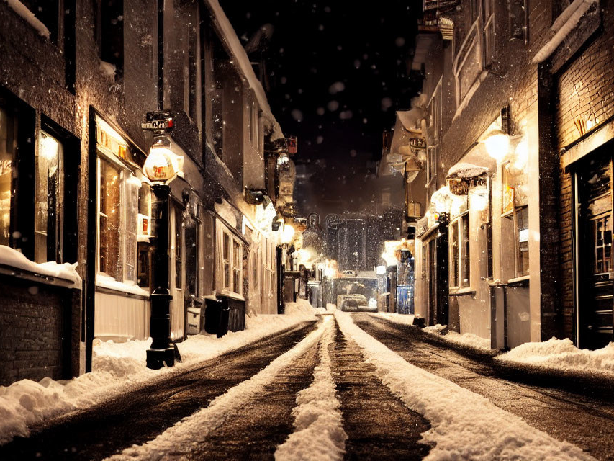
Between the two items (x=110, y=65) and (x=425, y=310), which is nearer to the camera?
(x=110, y=65)

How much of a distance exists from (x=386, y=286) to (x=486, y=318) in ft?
171

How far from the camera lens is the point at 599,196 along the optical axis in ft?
31.9

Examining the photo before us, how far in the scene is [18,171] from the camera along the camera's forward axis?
22.6ft

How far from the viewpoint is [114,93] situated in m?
9.57

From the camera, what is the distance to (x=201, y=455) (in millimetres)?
3199

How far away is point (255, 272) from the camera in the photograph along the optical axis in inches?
1042

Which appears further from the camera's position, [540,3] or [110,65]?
[540,3]

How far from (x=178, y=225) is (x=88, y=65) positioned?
597cm

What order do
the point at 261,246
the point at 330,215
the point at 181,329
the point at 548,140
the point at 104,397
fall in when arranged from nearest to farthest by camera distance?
the point at 104,397, the point at 548,140, the point at 181,329, the point at 261,246, the point at 330,215

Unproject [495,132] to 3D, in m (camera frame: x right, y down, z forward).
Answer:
(3.54, -1.83, 12.22)

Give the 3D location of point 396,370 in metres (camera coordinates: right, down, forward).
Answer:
(0.98, 1.53, 7.09)

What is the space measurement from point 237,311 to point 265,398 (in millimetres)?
14777

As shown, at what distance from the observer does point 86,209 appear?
8.41 metres

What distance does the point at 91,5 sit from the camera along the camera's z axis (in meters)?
9.03

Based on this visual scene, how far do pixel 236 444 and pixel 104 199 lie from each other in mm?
7239

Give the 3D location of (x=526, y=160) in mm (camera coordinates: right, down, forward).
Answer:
(4014, -1270, 11920)

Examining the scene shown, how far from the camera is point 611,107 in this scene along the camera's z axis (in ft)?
29.8

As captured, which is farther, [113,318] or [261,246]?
[261,246]

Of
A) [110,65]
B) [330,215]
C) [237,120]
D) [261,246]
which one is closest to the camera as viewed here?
[110,65]

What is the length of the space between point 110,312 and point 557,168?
7.63 metres

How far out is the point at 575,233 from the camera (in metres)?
10.3

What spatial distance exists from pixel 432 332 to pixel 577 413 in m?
14.2
